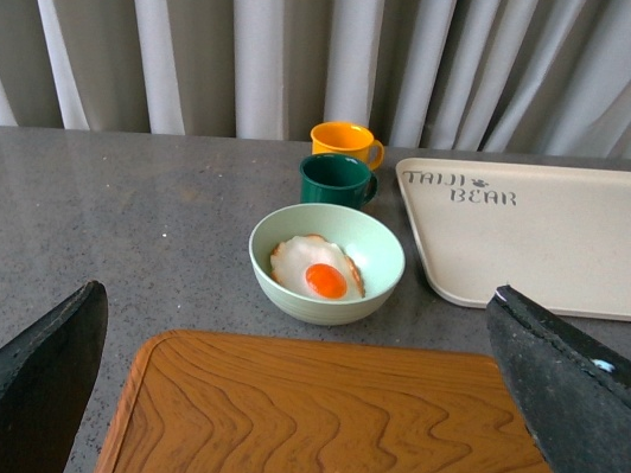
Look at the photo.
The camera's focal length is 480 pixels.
**How far forward, along the gripper's axis, is the wooden board at pixel (212,404) from the tips of the jaws? A rough figure will do.**
13 cm.

**Need to align with the wooden board at pixel (212,404): what's my horizontal and vertical correction? A rough figure will do.**
Left 3 cm, down 21 cm.

